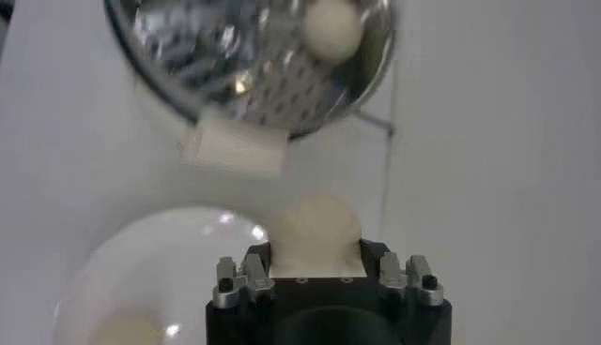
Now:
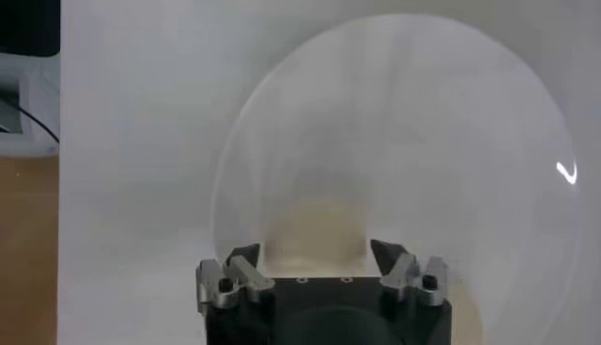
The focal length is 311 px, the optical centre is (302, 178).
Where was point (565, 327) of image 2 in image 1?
out of view
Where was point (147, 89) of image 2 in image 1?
[27, 227]
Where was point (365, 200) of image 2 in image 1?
[171, 298]
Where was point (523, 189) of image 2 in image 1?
hidden
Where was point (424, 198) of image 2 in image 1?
[211, 297]
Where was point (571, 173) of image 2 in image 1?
hidden
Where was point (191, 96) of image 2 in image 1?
[59, 232]
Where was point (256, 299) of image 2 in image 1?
on the gripper
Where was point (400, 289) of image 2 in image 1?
on the gripper
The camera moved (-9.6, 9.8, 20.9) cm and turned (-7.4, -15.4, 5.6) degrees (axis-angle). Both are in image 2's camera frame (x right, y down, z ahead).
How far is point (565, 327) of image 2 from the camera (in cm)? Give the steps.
In image 1: out of view, so can't triangulate
Depth by eye ≈ 29.6 cm
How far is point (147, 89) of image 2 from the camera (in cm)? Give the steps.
In image 1: (27, 227)
Lens distortion: small
With the camera's turn undone = (27, 227) rotated by (7.4, 15.4, -5.6) degrees = (155, 200)
Parallax in y = 200 − 89 = 111 px
Pixels from centre = 200 − 178 = 22 px
Depth = (focal length × move down − pixels from centre × move ahead) ÷ parallax = (311 × 9.8 − 22 × 20.9) ÷ 111 = (3047.8 − 459.8) ÷ 111 = 2588 ÷ 111 = 23.3 cm
